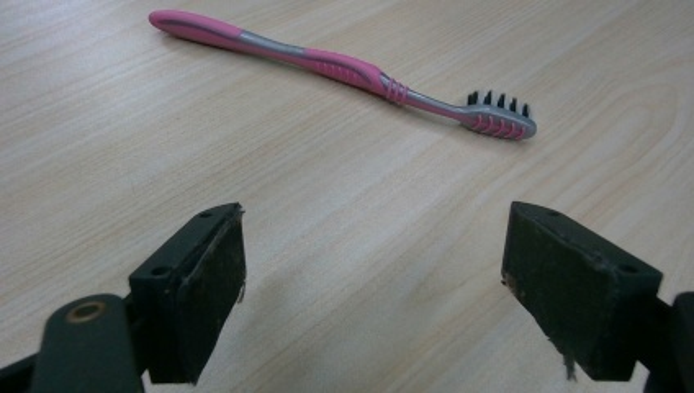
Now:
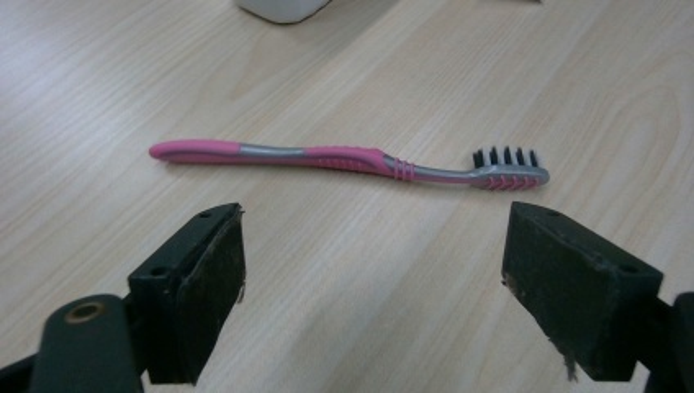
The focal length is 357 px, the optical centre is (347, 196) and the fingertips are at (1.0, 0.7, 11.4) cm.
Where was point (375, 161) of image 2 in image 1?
[371, 76]
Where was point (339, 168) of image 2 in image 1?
[335, 78]
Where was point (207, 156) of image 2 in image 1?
[205, 33]
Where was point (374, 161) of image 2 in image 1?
[370, 76]
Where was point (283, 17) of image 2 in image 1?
out of view
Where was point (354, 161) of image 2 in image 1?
[351, 71]
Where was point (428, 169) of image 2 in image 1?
[419, 95]
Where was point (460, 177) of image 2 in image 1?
[450, 110]
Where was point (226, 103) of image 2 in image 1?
out of view
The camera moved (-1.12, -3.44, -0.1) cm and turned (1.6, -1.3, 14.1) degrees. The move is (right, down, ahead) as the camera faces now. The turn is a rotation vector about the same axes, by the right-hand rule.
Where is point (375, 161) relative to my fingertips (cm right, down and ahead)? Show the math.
Match in image 1: (371, 76)
Lens distortion: small
Without the rotation = (371, 76) rotated by (-1.6, 1.3, -14.1) degrees = (350, 84)
Disparity in y = 84 - 161 = -77 px
Pixels from centre = 84 - 196 = -112 px
Depth = (focal length × move down - pixels from centre × move ahead) / disparity = (357 × (-3.44) - (-112) × (-0.1)) / (-77) = (-1228.08 - 11.2) / (-77) = -1239.28 / (-77) = 16.1 cm
Right of the camera = (x - centre x) × depth / focal length = (375 - 347) × 16.1 / 357 = 1.3 cm
Down from the camera = (y - centre y) × depth / focal length = (161 - 196) × 16.1 / 357 = -1.6 cm
From the fingertips = (right, down, depth) - fingertips = (1.3, -1.6, 16.1) - (1.0, 0.7, 11.4) = (0.3, -2.3, 4.7) cm
Between the fingers? no
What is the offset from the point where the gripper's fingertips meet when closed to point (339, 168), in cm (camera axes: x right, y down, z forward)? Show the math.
Match in image 1: (335, 78)
Lens distortion: small
Without the rotation = (335, 78) rotated by (-1.6, 1.3, -14.1) degrees = (316, 94)
Disparity in y = 94 - 168 = -74 px
Pixels from centre = 94 - 196 = -102 px
Depth = (focal length × move down - pixels from centre × move ahead) / disparity = (357 × (-3.44) - (-102) × (-0.1)) / (-74) = (-1228.08 - 10.2) / (-74) = -1238.28 / (-74) = 16.7 cm
Right of the camera = (x - centre x) × depth / focal length = (339 - 347) × 16.7 / 357 = -0.4 cm
Down from the camera = (y - centre y) × depth / focal length = (168 - 196) × 16.7 / 357 = -1.3 cm
From the fingertips = (right, down, depth) - fingertips = (-0.4, -1.3, 16.7) - (1.0, 0.7, 11.4) = (-1.4, -2.0, 5.3) cm
Between the fingers? no
